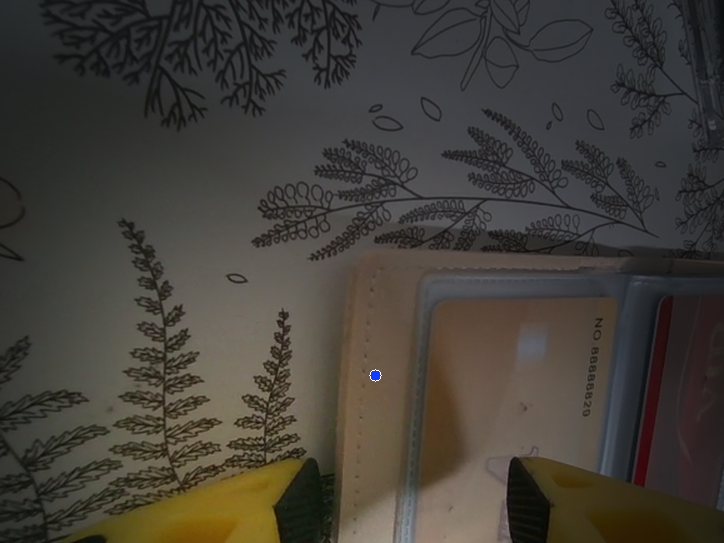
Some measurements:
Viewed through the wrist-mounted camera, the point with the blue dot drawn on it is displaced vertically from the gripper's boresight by 0.021m up.
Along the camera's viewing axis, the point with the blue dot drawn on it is 0.089m out.
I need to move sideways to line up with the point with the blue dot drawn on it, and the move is 0.007m to the left.
